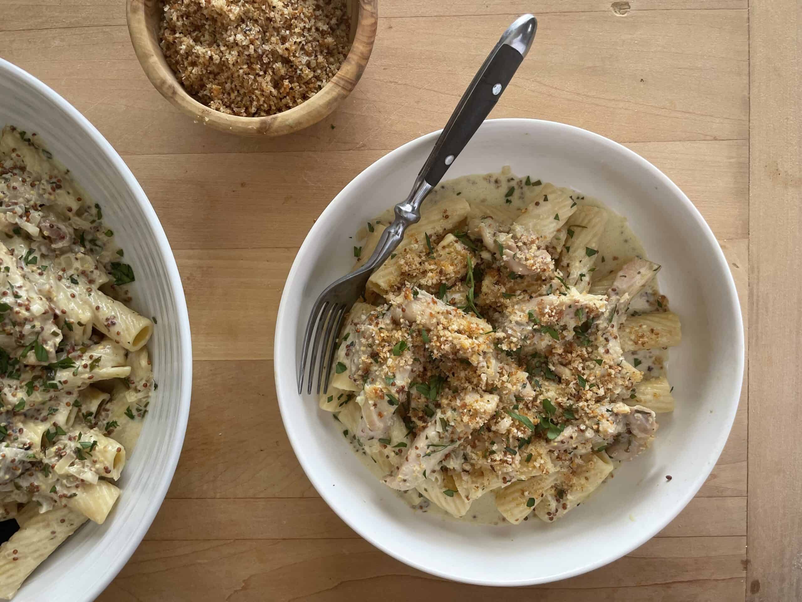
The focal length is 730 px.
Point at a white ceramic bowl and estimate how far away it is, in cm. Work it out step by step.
Location: (637, 478)
Endpoints: (390, 552), (672, 183)
Apparent span = sqrt((672 - 390)^2 + (552 - 183)^2) = 464 px
Real span: about 22.8 cm
Depth = focal length * real span / apparent span = 730 * 22.8 / 464 = 35.9 cm
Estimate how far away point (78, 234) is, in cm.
34.5
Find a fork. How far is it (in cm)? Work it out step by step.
Location: (423, 185)
Endpoints: (298, 380), (532, 18)
Apparent span = sqrt((532 - 298)^2 + (380 - 18)^2) = 431 px
Real span: about 19.3 cm
Depth = focal length * real span / apparent span = 730 * 19.3 / 431 = 32.7 cm
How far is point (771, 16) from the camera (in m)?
0.37
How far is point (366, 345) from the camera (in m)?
0.34
